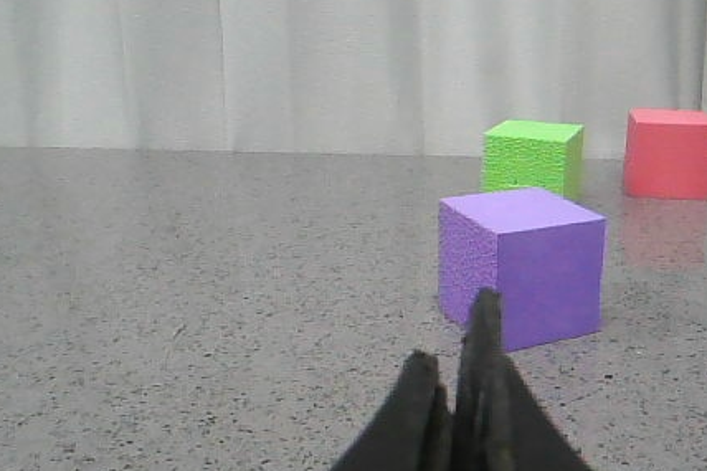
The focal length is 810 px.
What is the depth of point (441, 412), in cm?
10.7
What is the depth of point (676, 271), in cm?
48.4
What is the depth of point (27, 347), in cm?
37.3
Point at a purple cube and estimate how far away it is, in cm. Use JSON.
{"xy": [529, 245], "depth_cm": 36.5}
